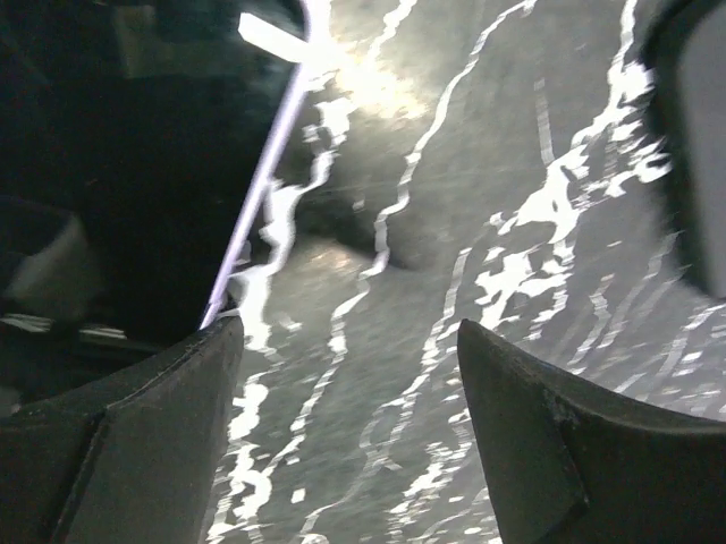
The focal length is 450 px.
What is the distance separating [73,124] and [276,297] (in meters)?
0.08

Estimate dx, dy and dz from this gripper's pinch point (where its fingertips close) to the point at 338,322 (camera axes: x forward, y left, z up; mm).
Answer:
(17, 4, 1)

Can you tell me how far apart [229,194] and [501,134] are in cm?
9.0

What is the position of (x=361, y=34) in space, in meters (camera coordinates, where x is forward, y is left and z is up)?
(0.118, -0.002, 0.064)

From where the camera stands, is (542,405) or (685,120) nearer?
(542,405)

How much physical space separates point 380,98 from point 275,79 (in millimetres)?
31

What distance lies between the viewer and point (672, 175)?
177mm

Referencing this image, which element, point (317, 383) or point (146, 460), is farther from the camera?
point (317, 383)

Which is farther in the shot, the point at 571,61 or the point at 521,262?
the point at 521,262

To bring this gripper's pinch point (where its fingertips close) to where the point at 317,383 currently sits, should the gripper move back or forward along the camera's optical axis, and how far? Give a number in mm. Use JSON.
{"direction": "forward", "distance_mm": 30}

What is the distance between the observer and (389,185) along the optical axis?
0.14 metres

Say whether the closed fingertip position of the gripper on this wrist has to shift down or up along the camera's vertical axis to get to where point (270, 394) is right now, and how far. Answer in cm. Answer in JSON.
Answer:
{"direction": "down", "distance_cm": 2.9}

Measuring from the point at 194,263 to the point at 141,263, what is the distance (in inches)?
0.60

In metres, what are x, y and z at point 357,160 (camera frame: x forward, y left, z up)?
(0.136, -0.001, 0.035)

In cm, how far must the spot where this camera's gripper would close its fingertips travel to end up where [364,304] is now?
1.9

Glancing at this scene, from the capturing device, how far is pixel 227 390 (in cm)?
14.1

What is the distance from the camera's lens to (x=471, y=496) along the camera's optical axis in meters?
0.27

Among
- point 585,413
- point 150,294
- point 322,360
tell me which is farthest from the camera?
point 322,360

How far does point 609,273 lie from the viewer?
0.648 ft

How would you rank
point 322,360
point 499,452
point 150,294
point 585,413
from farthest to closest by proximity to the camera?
1. point 322,360
2. point 150,294
3. point 499,452
4. point 585,413

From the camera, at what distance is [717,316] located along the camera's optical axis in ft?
0.80

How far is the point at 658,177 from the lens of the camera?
0.18 metres

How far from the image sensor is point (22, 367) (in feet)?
0.45

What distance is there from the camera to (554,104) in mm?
146

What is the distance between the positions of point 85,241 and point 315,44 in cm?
8.4

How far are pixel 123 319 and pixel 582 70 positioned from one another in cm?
16.8

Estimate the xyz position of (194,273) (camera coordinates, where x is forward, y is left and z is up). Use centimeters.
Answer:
(13.9, 5.0, 0.1)
